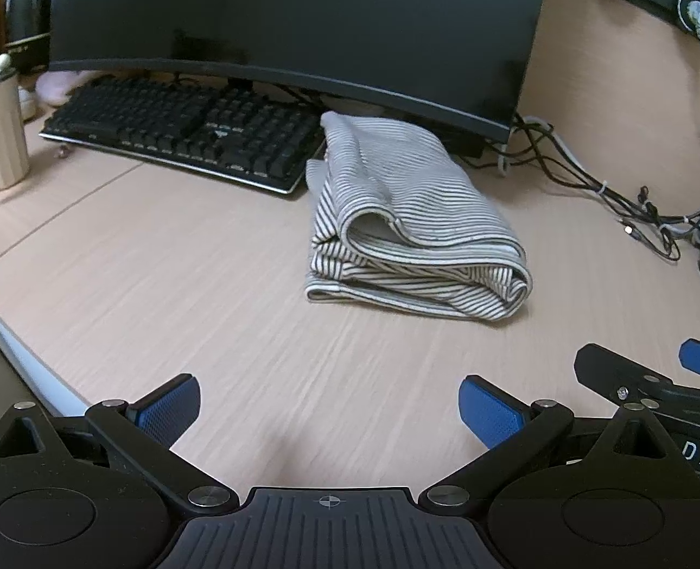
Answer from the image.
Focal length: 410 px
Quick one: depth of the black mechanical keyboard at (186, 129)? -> 40.0 cm
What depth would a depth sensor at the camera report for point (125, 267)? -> 27.8 cm
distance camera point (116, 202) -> 34.2 cm
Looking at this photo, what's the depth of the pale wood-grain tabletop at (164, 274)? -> 27.9 cm
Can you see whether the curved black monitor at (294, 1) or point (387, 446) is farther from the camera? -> the curved black monitor at (294, 1)
